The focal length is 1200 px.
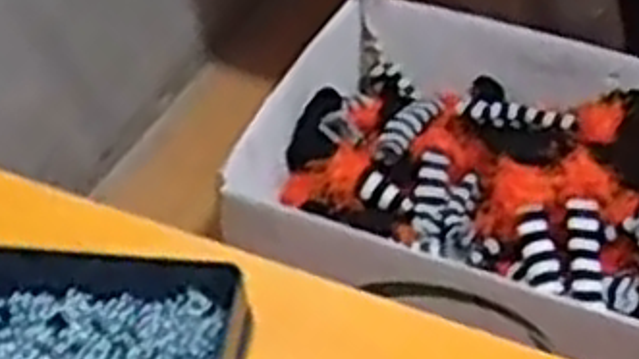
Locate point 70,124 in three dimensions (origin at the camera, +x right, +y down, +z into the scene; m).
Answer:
(-0.237, -0.052, 1.163)

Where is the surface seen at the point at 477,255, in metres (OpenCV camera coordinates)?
(0.119, 0.057, 0.892)

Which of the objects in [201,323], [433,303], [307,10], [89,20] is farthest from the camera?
[307,10]

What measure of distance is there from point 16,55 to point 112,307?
2.064 feet

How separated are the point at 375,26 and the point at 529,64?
0.14 m

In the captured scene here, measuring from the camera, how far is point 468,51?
40.88 inches

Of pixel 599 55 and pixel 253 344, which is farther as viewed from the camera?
pixel 599 55

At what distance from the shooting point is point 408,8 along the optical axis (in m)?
1.04

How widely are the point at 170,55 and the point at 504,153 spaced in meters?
0.55

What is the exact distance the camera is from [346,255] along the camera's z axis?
2.778 ft

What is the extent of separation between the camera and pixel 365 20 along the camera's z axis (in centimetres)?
106.6

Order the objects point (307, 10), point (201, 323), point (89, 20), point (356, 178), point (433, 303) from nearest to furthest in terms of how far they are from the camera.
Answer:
1. point (201, 323)
2. point (433, 303)
3. point (356, 178)
4. point (89, 20)
5. point (307, 10)

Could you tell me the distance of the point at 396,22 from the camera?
105.6cm

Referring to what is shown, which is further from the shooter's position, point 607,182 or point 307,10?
point 307,10

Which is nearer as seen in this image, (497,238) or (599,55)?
(497,238)

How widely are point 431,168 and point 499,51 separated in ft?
0.41

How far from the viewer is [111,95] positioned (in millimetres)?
1223

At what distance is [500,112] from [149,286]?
547 mm

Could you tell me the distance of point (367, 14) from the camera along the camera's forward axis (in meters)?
1.06

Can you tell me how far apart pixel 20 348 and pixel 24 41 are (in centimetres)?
64.7

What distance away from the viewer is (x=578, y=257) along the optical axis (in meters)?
0.87

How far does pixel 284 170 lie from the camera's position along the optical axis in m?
0.98

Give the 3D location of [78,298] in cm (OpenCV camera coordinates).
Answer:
(-9.7, 4.8, 48.9)
